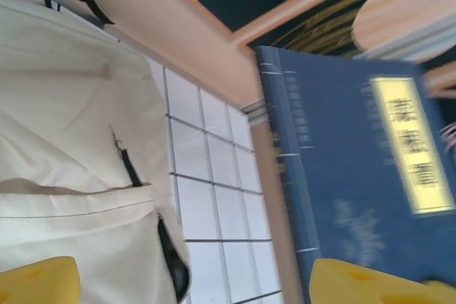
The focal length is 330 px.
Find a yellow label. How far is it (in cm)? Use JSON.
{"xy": [418, 162], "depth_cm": 20.2}
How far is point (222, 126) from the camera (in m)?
0.675
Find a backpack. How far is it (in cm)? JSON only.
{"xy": [48, 131], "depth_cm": 29.8}
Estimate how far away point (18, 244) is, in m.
0.257
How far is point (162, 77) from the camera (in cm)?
55.7
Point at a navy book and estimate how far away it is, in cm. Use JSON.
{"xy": [367, 169], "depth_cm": 19.0}
